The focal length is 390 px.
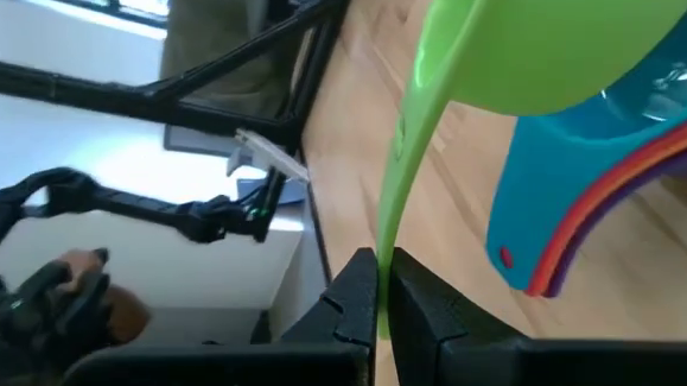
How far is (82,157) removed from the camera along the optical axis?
8.853 feet

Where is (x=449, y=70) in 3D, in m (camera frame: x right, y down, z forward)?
(0.022, -0.025, 0.080)

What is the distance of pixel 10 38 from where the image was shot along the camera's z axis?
2.68 m

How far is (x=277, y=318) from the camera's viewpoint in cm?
380.4

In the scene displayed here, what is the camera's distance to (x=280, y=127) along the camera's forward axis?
661mm

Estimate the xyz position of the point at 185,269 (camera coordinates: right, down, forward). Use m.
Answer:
(-1.359, 0.654, 3.300)

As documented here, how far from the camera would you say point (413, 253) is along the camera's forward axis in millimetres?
327

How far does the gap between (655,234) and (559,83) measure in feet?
0.37

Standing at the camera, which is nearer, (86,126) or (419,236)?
(419,236)

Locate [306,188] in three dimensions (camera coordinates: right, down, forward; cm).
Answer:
(-5.9, -0.7, 61.6)

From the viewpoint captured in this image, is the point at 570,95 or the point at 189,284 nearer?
the point at 570,95

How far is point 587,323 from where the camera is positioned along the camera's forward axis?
0.18 meters

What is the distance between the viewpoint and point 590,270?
0.19 meters

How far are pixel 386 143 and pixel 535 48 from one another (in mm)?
305

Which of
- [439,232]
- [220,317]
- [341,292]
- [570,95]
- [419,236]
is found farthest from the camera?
[220,317]

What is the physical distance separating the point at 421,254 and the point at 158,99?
476 mm

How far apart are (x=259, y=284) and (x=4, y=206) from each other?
3.11 metres

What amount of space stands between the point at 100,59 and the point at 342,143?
313.0cm

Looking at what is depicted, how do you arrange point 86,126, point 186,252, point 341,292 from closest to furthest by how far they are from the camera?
point 341,292 → point 86,126 → point 186,252

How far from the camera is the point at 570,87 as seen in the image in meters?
0.10

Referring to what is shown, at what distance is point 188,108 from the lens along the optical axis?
0.60 m

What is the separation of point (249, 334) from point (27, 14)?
3221 mm

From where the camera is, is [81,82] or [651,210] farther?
[81,82]
